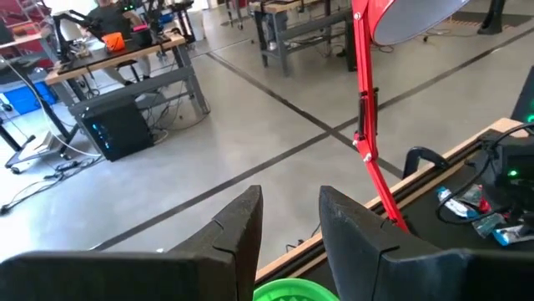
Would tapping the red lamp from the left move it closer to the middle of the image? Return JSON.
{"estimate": "no"}
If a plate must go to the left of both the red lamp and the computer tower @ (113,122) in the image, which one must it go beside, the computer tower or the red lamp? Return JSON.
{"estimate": "the computer tower"}
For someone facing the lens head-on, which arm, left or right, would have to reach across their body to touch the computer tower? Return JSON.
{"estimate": "left"}
